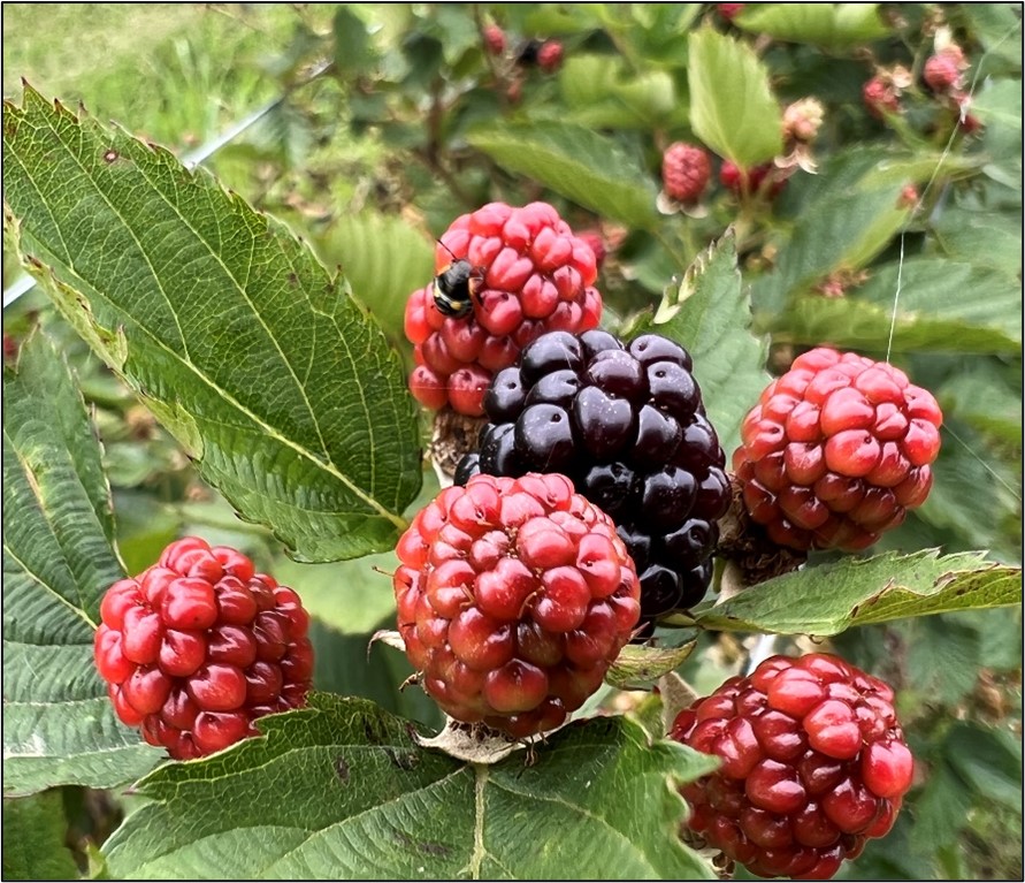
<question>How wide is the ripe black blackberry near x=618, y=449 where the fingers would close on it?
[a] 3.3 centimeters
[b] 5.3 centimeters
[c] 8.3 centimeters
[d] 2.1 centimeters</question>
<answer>d</answer>
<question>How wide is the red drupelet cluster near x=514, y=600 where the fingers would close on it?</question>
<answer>1.9 centimeters</answer>
